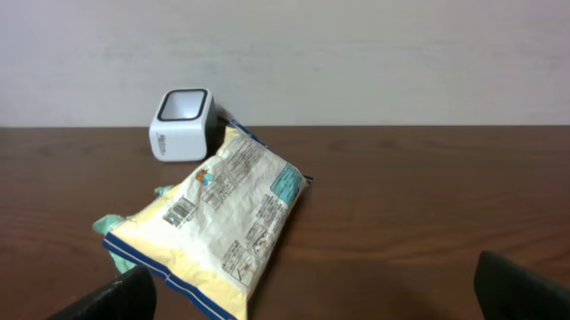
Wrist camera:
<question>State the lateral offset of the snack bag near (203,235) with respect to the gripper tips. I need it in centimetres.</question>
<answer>8.6 cm left</answer>
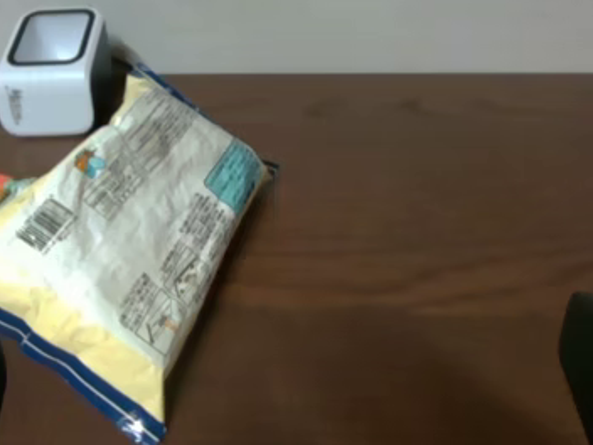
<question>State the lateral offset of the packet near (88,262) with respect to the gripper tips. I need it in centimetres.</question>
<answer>8.6 cm left</answer>
